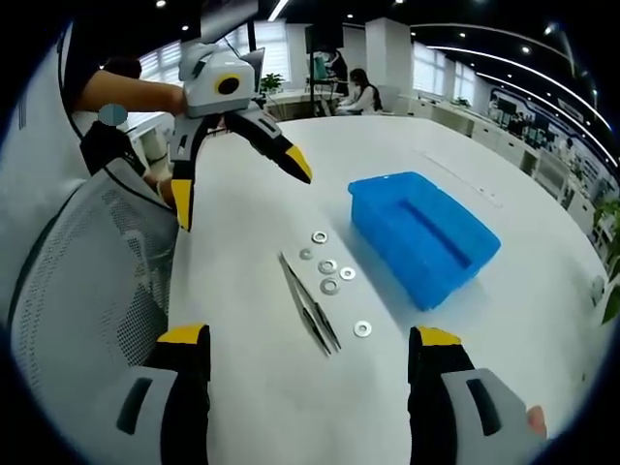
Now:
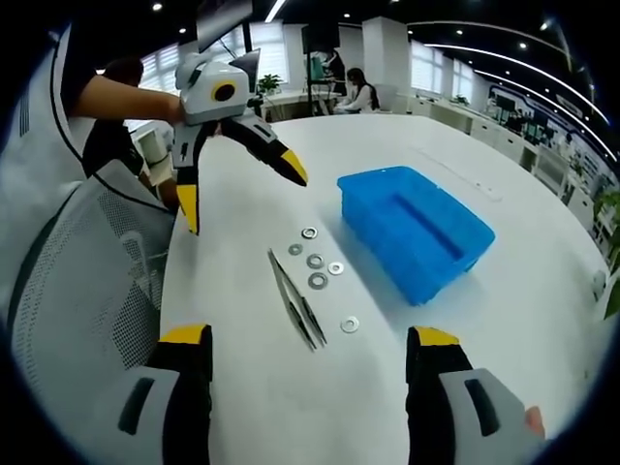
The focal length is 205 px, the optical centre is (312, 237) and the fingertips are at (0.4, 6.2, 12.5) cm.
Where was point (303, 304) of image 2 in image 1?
[316, 310]
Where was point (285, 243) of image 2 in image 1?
[295, 248]
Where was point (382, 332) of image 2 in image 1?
[393, 337]
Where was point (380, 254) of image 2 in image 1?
[389, 259]
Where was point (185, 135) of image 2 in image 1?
[185, 127]
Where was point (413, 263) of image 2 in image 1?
[422, 270]
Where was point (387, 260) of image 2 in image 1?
[397, 265]
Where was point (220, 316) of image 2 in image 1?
[225, 318]
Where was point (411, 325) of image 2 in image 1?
[413, 325]
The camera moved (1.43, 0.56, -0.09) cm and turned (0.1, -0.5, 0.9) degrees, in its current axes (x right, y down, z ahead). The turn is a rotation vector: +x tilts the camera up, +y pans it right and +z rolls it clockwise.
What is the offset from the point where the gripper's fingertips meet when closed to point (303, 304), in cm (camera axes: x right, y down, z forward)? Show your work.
In image 1: (316, 310)
Lens distortion: too large to triangulate
Depth by eye ~ 18.1 cm
Right of the camera ~ -0.8 cm
Down from the camera ~ 6.2 cm
From the fingertips = (right, down, depth) - fingertips = (-0.8, 6.2, 18.1) - (0.4, 6.2, 12.5) = (-1.2, 0.0, 5.6) cm
Is that point where the fingertips would close? no
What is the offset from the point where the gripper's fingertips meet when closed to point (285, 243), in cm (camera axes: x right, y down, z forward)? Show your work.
In image 1: (295, 248)
Lens distortion: small
With the camera's turn undone = (295, 248) rotated by (-0.1, 0.5, -0.9) degrees = (297, 249)
Parallax in x = 297 - 285 = 12 px
Pixels from centre = 297 - 312 = -15 px
Depth = (focal length * move right - pixels from centre * move ahead) / parallax = (205 * 1.43 - (-15) * (-0.09)) / 12 = (293.15 - 1.35) / 12 = 291.8 / 12 = 24.3 cm
Right of the camera = (x - centre x) * depth / focal length = (285 - 312) * 24.3 / 205 = -3.2 cm
Down from the camera = (y - centre y) * depth / focal length = (243 - 237) * 24.3 / 205 = 0.7 cm
From the fingertips = (right, down, depth) - fingertips = (-3.2, 0.7, 24.3) - (0.4, 6.2, 12.5) = (-3.6, -5.5, 11.8) cm
Is that point where the fingertips would close? no
